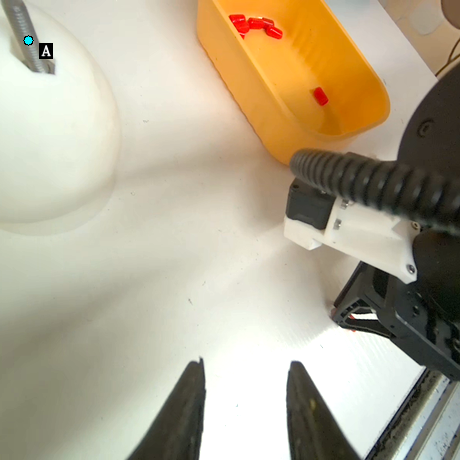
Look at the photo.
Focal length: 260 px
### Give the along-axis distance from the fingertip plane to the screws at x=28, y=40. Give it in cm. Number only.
7

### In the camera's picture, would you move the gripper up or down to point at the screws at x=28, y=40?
up

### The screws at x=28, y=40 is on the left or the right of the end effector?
left

